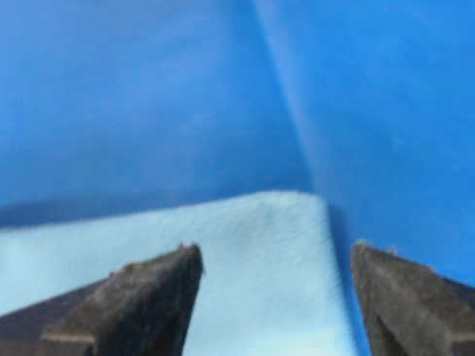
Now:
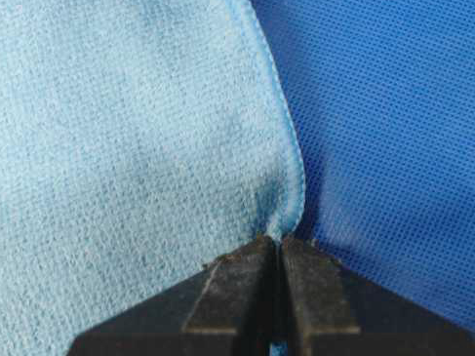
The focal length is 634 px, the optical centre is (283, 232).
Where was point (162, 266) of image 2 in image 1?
out of view
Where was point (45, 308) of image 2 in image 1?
out of view
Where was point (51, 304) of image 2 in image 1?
out of view
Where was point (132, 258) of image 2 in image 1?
out of view
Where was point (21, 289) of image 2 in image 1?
out of view
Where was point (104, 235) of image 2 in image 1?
out of view
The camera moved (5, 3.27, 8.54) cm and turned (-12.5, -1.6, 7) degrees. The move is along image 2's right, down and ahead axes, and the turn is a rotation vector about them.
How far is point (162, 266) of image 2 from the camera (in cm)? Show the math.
Same point in image 1: out of view, so can't triangulate
Estimated depth ≈ 16.3 cm
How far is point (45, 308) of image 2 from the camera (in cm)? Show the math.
Same point in image 1: out of view, so can't triangulate
Estimated depth ≈ 16.1 cm
